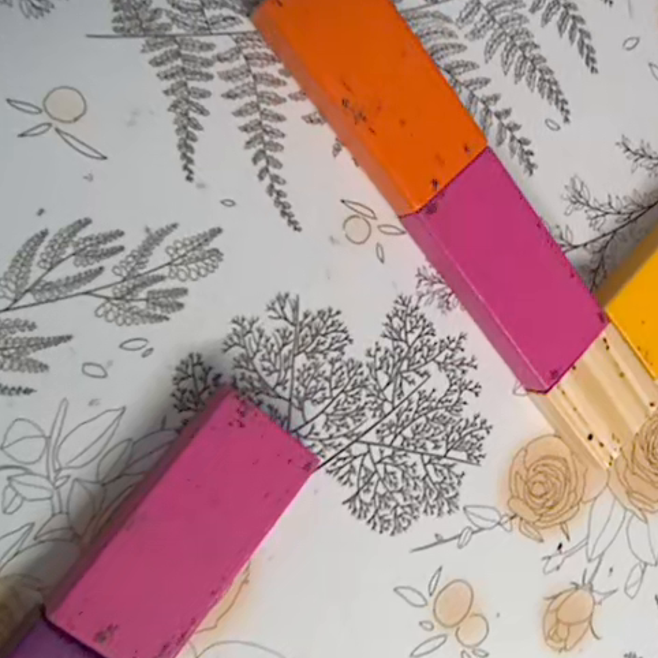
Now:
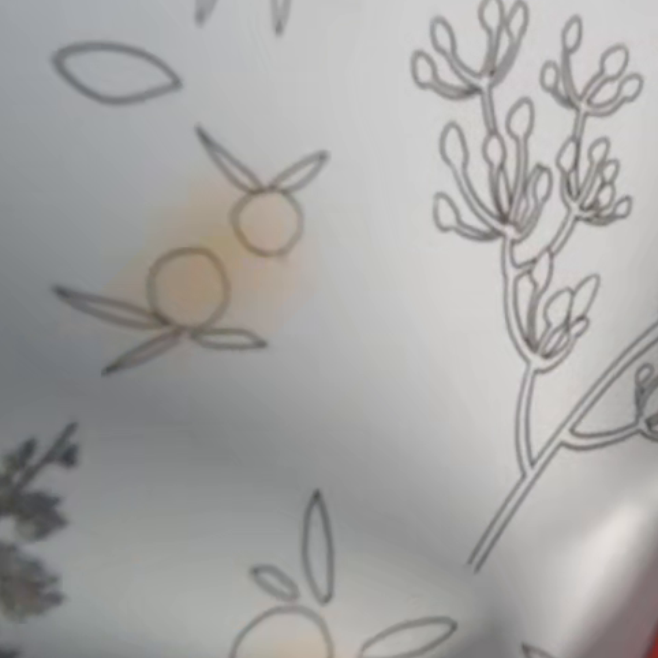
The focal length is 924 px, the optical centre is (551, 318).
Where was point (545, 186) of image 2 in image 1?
out of view
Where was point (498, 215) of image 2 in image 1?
out of view
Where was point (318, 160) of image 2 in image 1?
out of view
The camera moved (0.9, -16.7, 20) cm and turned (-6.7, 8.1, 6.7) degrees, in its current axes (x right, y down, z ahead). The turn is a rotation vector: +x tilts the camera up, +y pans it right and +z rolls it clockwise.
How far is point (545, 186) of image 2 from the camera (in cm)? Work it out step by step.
Same point in image 1: out of view, so can't triangulate
Depth ≈ 10.5 cm
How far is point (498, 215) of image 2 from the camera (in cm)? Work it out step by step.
Same point in image 1: out of view, so can't triangulate
Depth ≈ 10.1 cm
